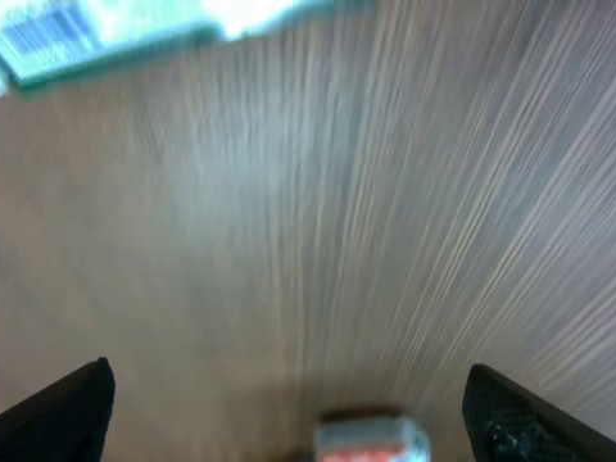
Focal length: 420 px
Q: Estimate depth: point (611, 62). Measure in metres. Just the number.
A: 0.114
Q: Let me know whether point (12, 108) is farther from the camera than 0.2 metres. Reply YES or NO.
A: NO
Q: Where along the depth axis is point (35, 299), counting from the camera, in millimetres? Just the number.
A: 251
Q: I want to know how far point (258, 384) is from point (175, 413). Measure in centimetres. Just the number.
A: 12.8
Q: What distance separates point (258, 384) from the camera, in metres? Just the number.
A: 0.301
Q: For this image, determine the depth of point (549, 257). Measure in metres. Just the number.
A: 0.170
